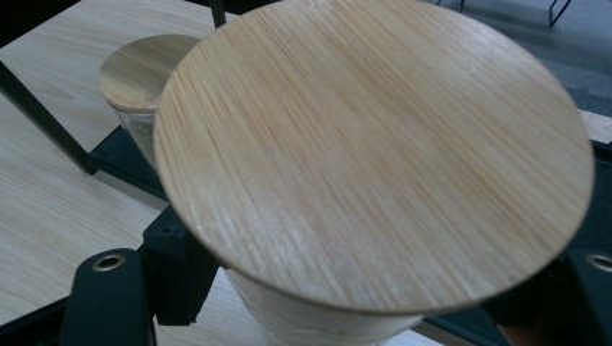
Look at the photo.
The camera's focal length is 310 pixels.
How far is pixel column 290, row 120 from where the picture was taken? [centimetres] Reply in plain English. From where the picture was taken, pixel column 290, row 120 is about 6.9 cm away.
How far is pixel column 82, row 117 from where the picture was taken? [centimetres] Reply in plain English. From where the picture was taken, pixel column 82, row 117 is about 28.6 cm away.
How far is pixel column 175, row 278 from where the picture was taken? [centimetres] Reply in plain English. From where the picture was taken, pixel column 175, row 278 is about 7.7 cm away.
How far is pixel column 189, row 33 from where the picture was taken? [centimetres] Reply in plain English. From where the picture was taken, pixel column 189, row 33 is about 36.3 cm away.
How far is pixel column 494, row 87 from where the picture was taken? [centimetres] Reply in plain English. From where the picture was taken, pixel column 494, row 87 is about 7.3 cm away.
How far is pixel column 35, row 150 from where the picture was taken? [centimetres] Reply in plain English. From where the picture was taken, pixel column 35, row 150 is about 26.4 cm away.
